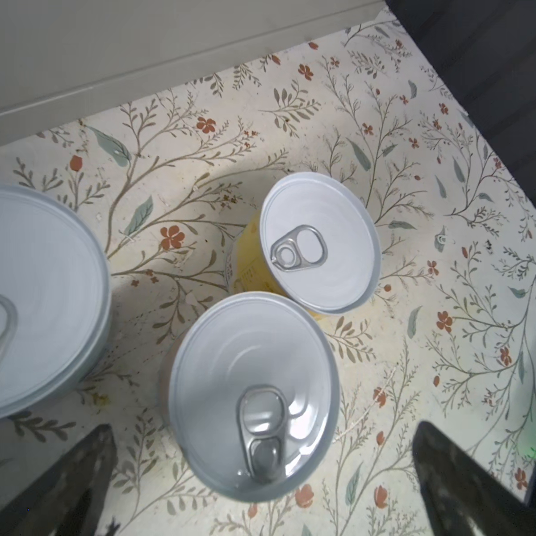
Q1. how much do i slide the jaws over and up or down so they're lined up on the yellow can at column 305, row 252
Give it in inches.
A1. 0.9 to the right and 1.0 up

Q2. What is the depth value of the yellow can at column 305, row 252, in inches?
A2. 6.1

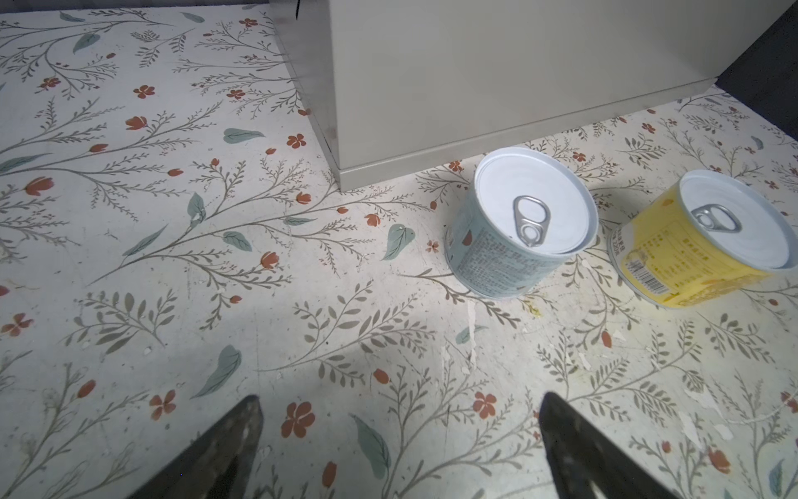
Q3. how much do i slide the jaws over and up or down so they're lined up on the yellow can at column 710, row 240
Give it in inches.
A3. 7.4 to the right and 0.7 up

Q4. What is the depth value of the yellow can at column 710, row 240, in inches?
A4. 6.6

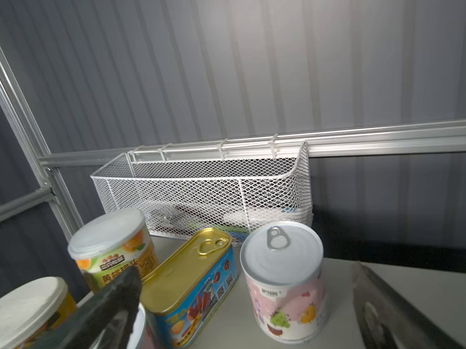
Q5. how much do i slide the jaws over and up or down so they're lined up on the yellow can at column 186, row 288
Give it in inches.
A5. 2.1 to the left and 4.0 down

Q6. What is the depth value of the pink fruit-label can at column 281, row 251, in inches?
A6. 7.8

